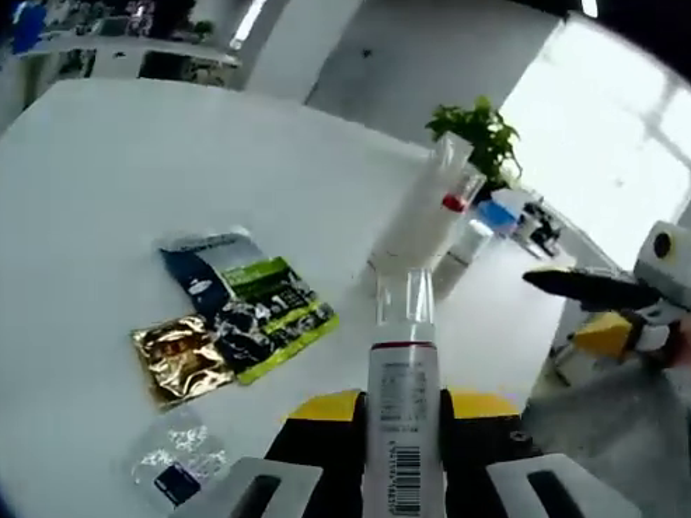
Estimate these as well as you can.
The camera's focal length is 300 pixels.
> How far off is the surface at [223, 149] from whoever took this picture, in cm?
46.3
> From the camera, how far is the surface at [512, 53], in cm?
177.1
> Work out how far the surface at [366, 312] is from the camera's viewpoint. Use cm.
30.1
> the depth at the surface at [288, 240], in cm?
34.2
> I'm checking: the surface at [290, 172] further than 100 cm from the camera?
No
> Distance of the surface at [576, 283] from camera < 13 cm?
No
